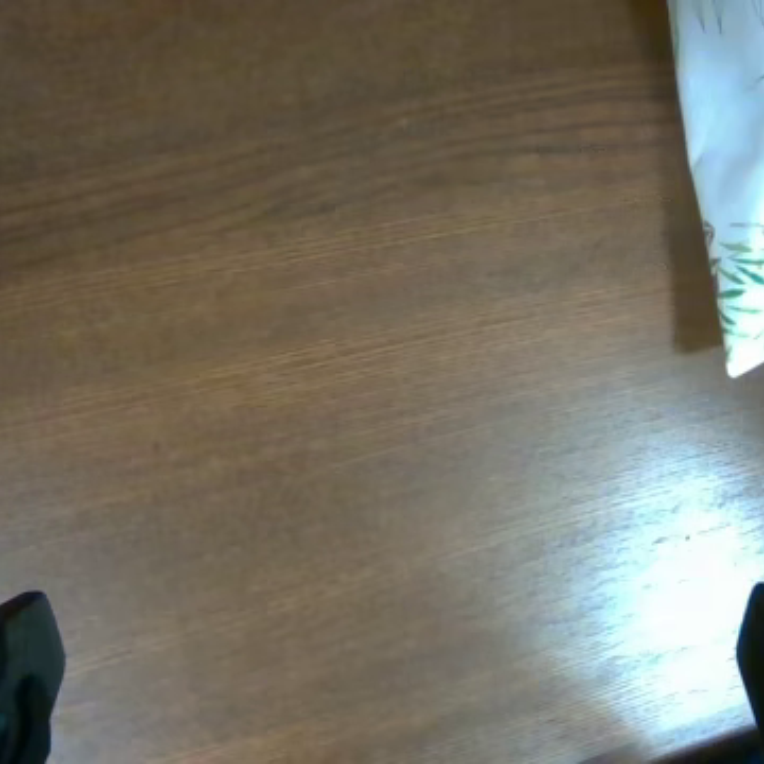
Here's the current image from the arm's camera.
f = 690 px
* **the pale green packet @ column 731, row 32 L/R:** right
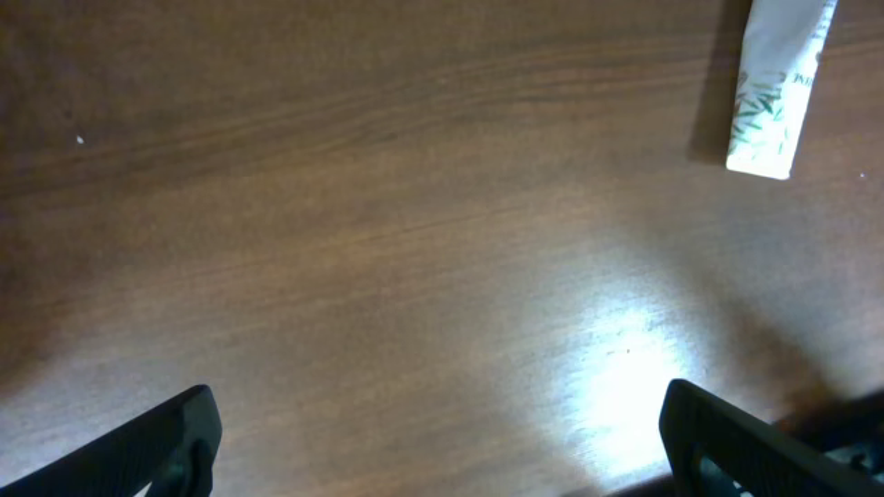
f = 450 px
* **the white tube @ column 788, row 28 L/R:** right
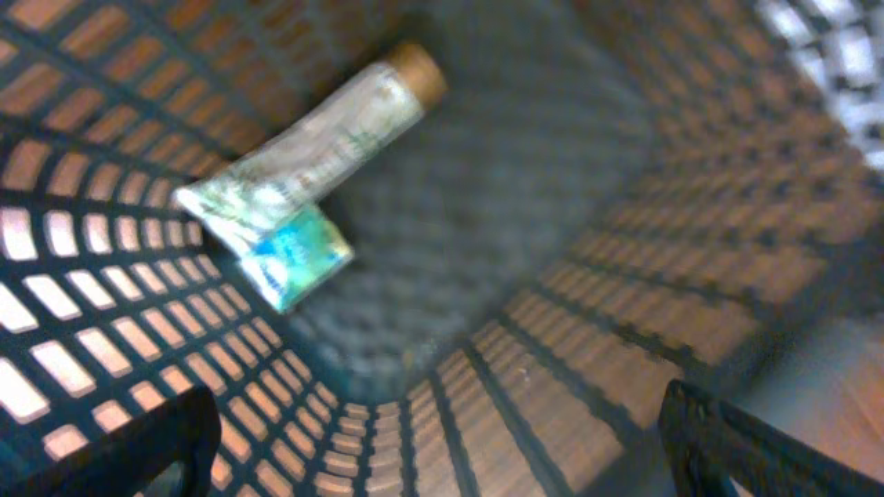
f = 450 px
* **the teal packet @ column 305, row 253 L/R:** left
